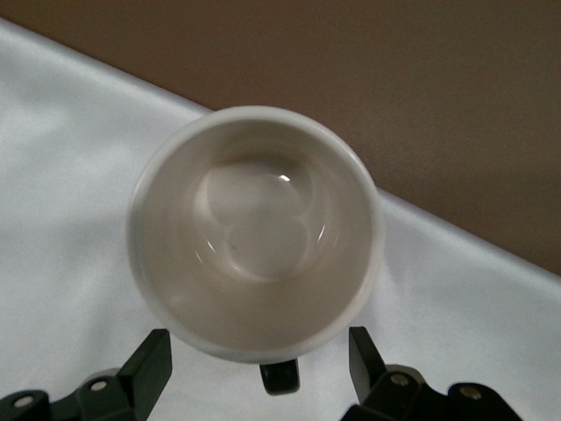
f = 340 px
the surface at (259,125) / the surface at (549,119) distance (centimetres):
19.3
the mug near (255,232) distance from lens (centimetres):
20.7
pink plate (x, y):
Pink plate not found
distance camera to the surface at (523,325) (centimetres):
21.6
